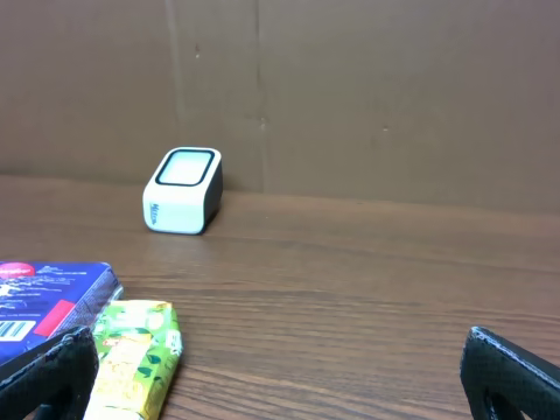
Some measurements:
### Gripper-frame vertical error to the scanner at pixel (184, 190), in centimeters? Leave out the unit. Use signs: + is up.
-12.0

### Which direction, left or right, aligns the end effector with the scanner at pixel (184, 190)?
left

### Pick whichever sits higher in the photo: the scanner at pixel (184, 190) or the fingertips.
the scanner at pixel (184, 190)

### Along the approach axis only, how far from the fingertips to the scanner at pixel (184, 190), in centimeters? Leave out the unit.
40.4

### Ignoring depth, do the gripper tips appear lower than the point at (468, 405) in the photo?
no

